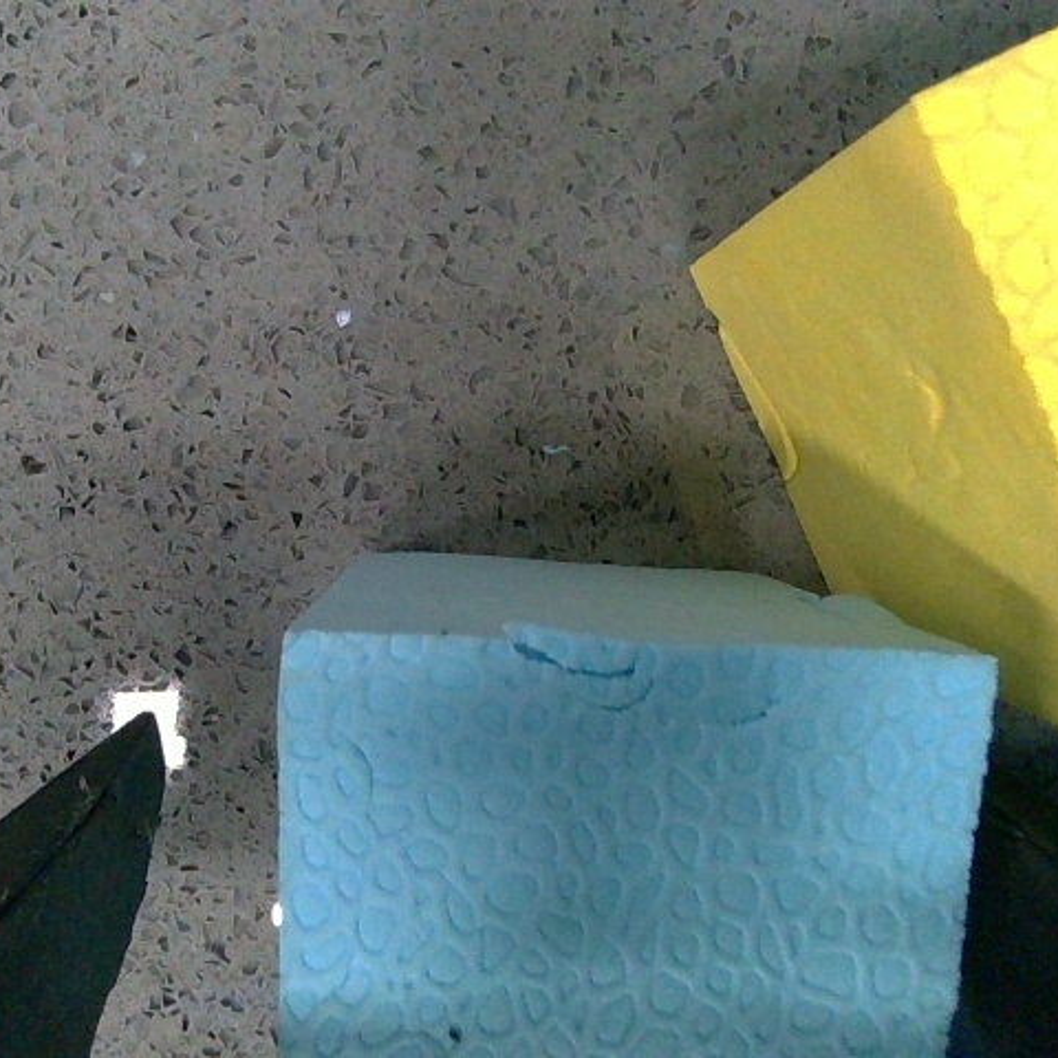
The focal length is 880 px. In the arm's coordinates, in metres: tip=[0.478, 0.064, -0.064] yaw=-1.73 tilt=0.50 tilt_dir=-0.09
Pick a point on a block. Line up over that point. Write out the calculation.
Block: pixel (633, 814)
Spot straight below the gripper: (504, 736)
Offset right in the picture ≈ 0.009 m
Offset up in the picture ≈ 0.000 m
Picture right, in the arm's axes = (cos(yaw), sin(yaw)) = (cos(-1.73), sin(-1.73)) = (-0.159, -0.987)
Picture up, in the arm's axes = (-sin(yaw), cos(yaw)) = (0.987, -0.159)
Move = offset right × picture right + offset up × picture up = 0.009 × (-0.159, -0.987) + 0.000 × (0.987, -0.159) = (-0.001, -0.009) m
Target = tip + move = (0.478, 0.064) + (-0.001, -0.009) = (0.477, 0.055) m
Length of the move = √((-0.001)² + (-0.009)²) = 0.009 m
Already lined up (within 0.02 m)? 0.009 < 0.02, so yes
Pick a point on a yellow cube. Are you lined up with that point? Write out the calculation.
Yellow cube: pixel (964, 351)
Spot straight below the gripper: (504, 736)
Offset right in the picture ≈ 0.036 m
Offset up in the picture ≈ 0.039 m
Picture right, in the arm's axes = (cos(yaw), sin(yaw)) = (cos(-1.73), sin(-1.73)) = (-0.159, -0.987)
Picture up, in the arm's axes = (-sin(yaw), cos(yaw)) = (0.987, -0.159)
Move = offset right × picture right + offset up × picture up = 0.036 × (-0.159, -0.987) + 0.039 × (0.987, -0.159) = (0.033, -0.042) m
Target = tip + move = (0.478, 0.064) + (0.033, -0.042) = (0.511, 0.022) m
Length of the move = √(0.033² + (-0.042)²) = 0.053 m
Lined up (within 0.02 m)? 0.053 ≥ 0.02, so no
